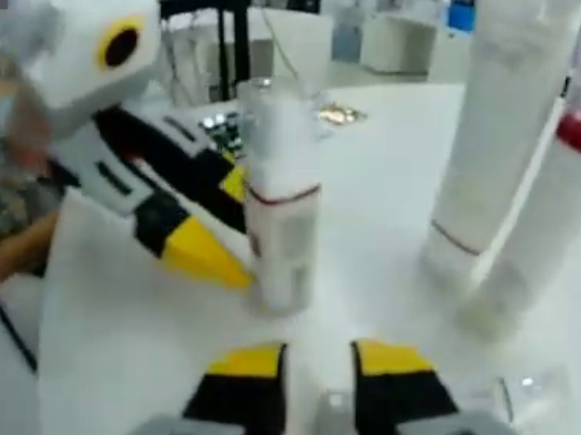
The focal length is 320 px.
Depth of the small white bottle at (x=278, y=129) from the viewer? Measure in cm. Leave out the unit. 11
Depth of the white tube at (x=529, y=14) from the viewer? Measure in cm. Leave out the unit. 10
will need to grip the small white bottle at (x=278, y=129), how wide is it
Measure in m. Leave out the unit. 0.03
